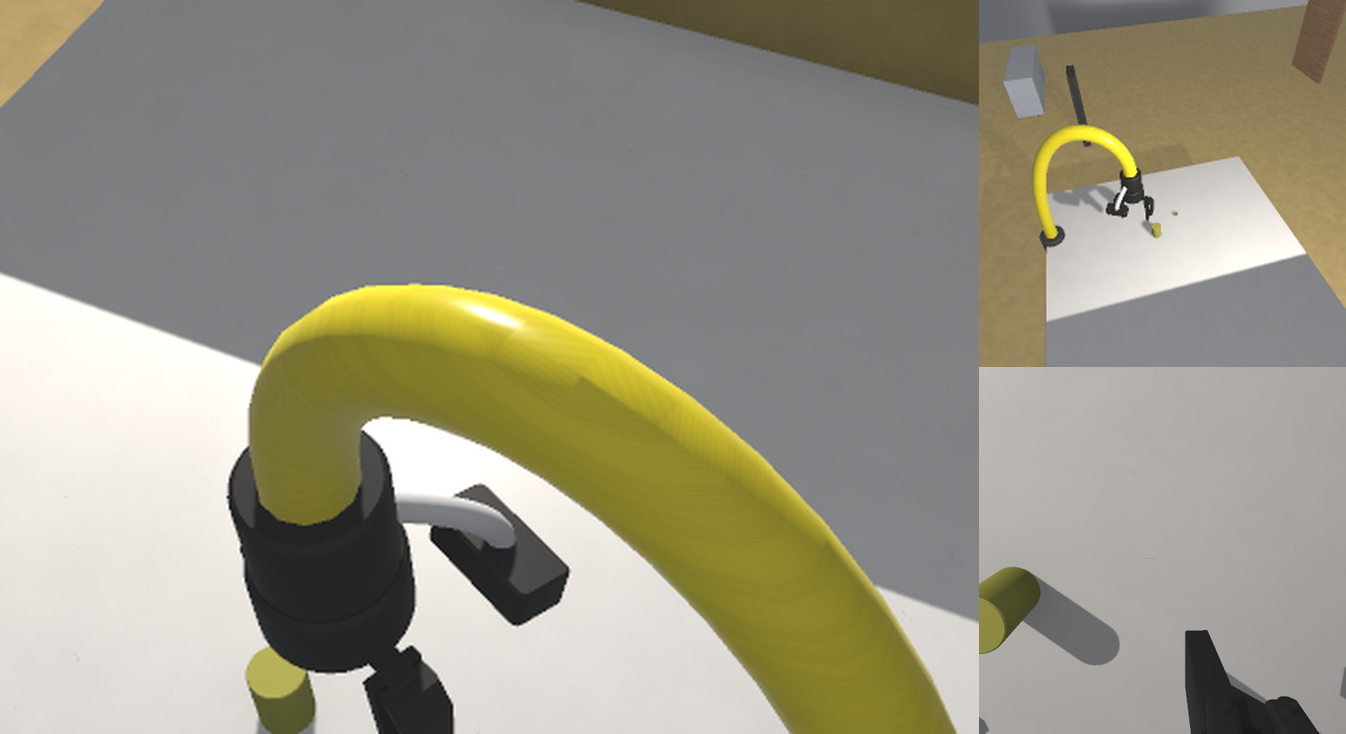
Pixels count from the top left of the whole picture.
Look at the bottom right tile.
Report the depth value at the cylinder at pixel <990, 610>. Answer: 16.5 centimeters
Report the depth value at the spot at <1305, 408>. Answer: 19.1 centimeters
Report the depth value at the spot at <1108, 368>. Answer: 18.3 centimeters
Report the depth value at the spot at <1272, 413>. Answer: 19.1 centimeters
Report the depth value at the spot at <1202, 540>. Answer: 21.1 centimeters
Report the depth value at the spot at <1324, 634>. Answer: 23.1 centimeters
